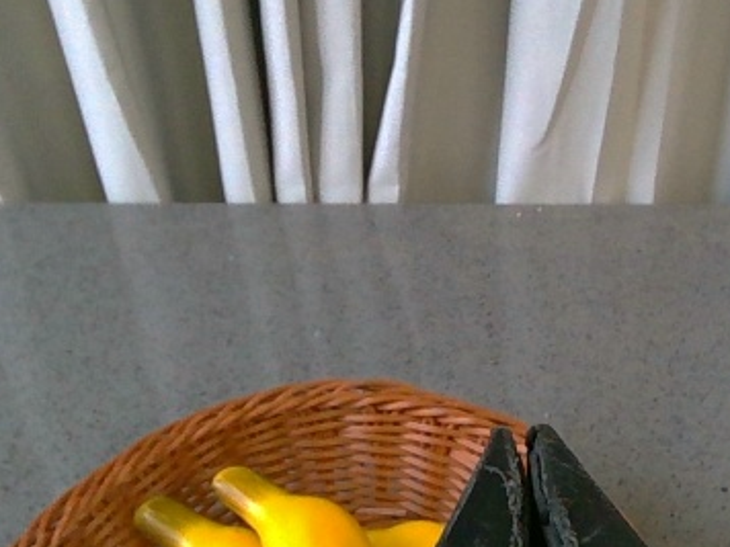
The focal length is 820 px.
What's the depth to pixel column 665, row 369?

45.7 centimetres, roughly.

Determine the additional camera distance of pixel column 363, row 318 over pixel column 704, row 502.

14.8 centimetres more distance.

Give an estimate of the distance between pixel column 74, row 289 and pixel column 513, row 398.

I get 30.9 centimetres.

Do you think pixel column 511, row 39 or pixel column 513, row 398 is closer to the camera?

Closer: pixel column 513, row 398

